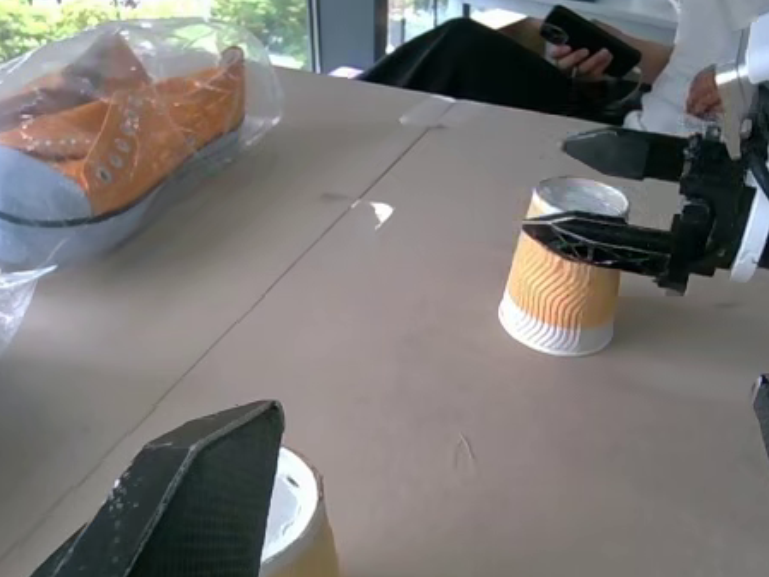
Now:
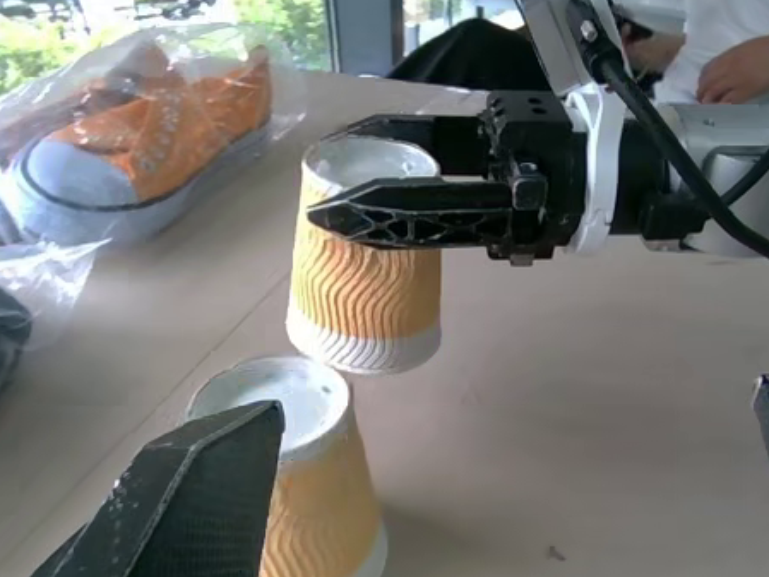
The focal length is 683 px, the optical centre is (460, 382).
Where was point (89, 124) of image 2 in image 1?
[38, 128]
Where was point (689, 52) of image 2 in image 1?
[678, 62]
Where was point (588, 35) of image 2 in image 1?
moved
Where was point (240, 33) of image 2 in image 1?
[212, 32]
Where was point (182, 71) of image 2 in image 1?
[147, 70]
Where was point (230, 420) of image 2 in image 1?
on the gripper
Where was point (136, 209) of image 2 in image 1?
[88, 224]
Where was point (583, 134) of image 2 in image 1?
moved
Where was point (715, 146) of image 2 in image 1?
moved
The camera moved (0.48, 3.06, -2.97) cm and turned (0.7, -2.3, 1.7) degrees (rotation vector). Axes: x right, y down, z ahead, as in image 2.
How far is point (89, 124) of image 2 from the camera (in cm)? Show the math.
Same point in image 1: (38, 128)
Lens distortion: too large to triangulate
Estimated depth ~ 45.4 cm
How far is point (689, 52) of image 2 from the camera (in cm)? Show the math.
Same point in image 1: (678, 62)
Lens distortion: small
With the camera's turn undone = (678, 62) rotated by (-0.7, 2.3, -1.7) degrees = (698, 61)
Disparity in x = 698 - 689 = 9 px, too small to triangulate
Estimated depth ~ 110.8 cm
